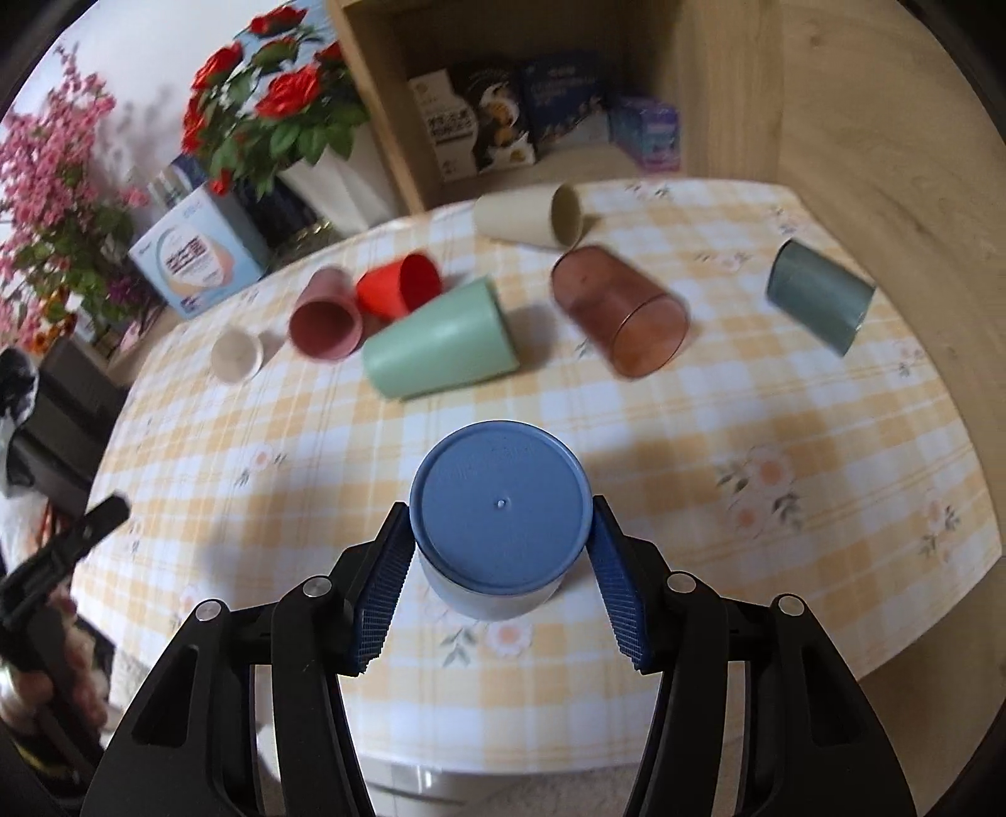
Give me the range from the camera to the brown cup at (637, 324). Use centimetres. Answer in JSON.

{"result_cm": 22.9}

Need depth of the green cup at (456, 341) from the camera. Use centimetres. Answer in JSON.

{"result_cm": 25.2}

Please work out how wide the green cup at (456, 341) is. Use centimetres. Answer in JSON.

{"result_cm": 6.1}

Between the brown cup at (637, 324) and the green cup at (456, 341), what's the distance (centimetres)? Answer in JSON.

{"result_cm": 11.8}

